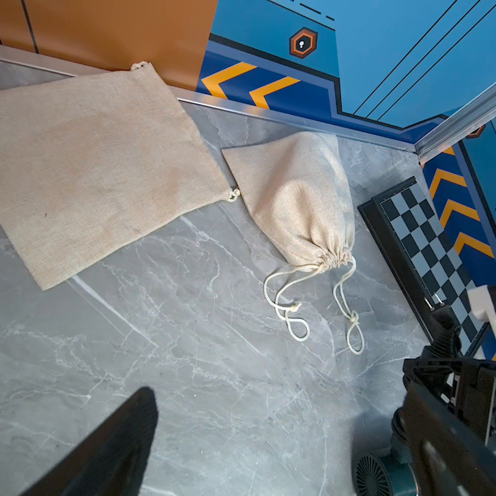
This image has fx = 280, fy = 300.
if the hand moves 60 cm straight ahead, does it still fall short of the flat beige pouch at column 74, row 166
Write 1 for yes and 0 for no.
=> 0
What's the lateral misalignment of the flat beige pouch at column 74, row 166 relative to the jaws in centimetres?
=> For the flat beige pouch at column 74, row 166: 23.8 cm left.
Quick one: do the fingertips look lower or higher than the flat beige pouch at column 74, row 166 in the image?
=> The fingertips are lower in the image.
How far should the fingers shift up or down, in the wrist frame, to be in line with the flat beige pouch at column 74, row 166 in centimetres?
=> Target offset 1.8 cm up.
